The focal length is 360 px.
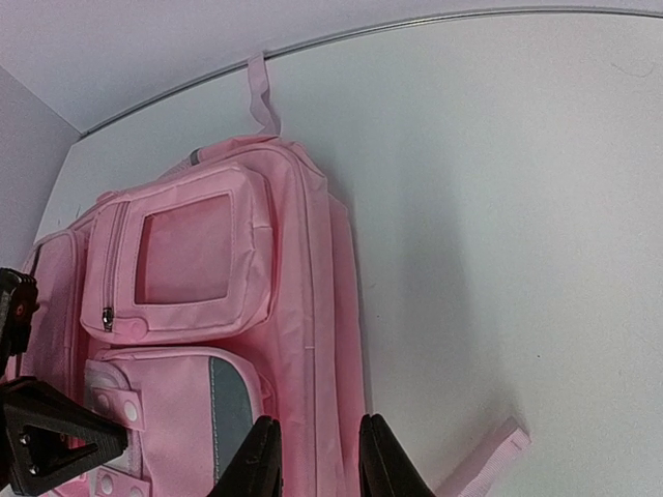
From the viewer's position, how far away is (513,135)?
280mm

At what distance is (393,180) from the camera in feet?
0.998

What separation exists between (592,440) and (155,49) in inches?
27.55

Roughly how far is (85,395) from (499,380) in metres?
0.290

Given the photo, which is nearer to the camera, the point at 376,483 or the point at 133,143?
the point at 376,483

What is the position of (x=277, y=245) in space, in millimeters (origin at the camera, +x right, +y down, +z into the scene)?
(-27, -2, 202)

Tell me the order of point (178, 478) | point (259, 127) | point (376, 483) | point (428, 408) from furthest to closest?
point (259, 127) → point (428, 408) → point (178, 478) → point (376, 483)

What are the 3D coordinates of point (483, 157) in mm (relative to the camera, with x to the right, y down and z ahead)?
(138, -80, 283)

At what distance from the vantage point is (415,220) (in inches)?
11.12

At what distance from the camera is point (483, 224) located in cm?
26.1

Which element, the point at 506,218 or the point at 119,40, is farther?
the point at 119,40

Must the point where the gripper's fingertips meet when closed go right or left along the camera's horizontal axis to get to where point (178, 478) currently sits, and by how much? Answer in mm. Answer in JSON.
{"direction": "left", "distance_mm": 81}

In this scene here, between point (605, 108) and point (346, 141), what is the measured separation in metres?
0.269

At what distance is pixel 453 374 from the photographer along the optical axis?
0.746ft

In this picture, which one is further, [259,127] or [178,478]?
[259,127]

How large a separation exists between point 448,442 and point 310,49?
0.469 metres

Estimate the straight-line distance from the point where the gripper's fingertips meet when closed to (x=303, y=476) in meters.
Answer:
0.080

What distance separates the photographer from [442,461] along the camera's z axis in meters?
0.205

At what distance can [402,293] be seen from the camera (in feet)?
0.863

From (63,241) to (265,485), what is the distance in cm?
30.1

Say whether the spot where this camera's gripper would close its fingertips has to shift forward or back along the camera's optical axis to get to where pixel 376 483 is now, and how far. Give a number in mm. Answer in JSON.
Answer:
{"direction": "back", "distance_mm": 25}

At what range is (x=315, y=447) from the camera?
155 millimetres

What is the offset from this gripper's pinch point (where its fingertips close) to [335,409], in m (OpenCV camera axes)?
(0.003, 0.031, 0.077)

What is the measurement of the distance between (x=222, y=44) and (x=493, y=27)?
38.2cm

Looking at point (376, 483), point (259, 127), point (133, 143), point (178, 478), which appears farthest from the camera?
point (133, 143)

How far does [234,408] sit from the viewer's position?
0.530 ft

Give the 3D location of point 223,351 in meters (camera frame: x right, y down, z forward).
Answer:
(-0.053, 0.054, 0.177)
